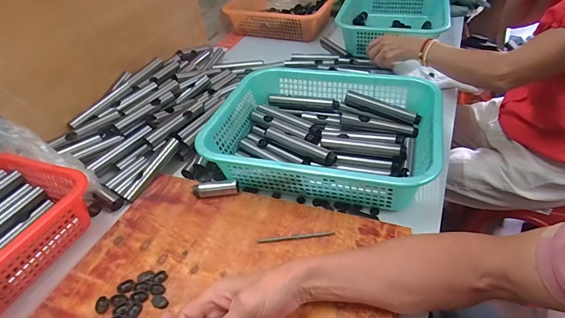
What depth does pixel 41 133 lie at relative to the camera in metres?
0.681

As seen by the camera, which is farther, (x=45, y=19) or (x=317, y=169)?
(x=45, y=19)

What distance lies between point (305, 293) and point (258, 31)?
931 mm

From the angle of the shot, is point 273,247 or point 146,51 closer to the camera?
point 273,247

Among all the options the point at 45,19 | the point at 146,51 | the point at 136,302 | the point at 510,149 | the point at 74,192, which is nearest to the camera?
the point at 136,302

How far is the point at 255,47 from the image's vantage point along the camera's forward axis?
1064 mm

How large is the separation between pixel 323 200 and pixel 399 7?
34.03 inches

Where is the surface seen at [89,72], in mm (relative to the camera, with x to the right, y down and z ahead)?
(-410, -185, 778)

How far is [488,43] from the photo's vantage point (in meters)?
1.007

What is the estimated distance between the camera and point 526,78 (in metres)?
0.606

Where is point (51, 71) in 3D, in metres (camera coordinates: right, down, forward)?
(-0.440, -0.169, 0.701)

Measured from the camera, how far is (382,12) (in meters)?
1.144

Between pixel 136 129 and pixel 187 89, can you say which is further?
pixel 187 89

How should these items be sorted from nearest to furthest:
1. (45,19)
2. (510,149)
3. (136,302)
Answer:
(136,302) → (45,19) → (510,149)

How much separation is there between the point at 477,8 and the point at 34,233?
1324 millimetres

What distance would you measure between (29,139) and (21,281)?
0.777ft

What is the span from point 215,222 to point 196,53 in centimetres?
61.3

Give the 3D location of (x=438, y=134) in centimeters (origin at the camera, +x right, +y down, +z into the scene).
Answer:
(24.8, -3.9, 52.3)

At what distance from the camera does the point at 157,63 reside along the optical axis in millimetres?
851

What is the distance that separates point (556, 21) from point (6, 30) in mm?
944

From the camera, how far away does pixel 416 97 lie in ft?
2.092

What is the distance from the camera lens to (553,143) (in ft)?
2.237

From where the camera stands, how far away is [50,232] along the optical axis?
514 mm
